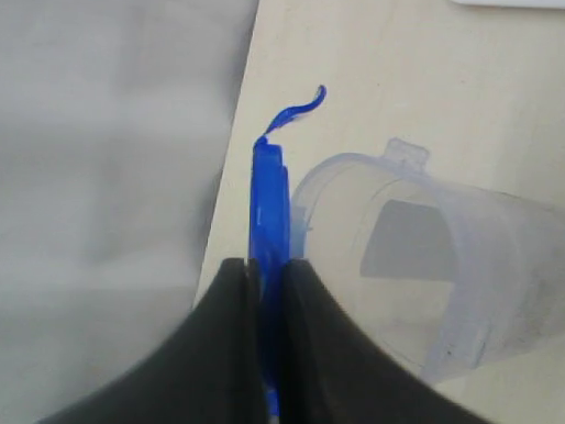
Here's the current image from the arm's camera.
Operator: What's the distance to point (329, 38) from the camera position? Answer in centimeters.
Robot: 42.8 centimetres
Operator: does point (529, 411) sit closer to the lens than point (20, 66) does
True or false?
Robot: true
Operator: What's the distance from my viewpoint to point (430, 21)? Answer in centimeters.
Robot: 35.9 centimetres
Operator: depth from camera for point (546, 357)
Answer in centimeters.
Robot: 29.7 centimetres
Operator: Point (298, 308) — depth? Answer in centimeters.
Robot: 9.8 centimetres
